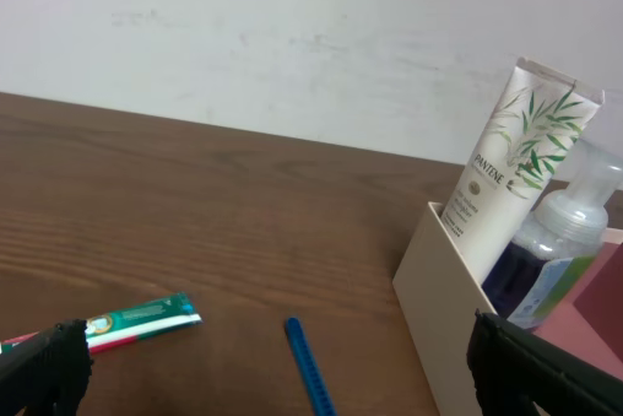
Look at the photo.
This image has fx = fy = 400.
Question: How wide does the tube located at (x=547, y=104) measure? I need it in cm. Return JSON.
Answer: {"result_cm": 5.0}

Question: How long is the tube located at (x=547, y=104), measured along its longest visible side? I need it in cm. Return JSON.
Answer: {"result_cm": 12.5}

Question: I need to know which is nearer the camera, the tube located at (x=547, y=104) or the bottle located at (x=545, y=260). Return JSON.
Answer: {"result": "tube"}

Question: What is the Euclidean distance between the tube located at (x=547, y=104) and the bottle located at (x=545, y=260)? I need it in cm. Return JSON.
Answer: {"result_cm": 11.4}

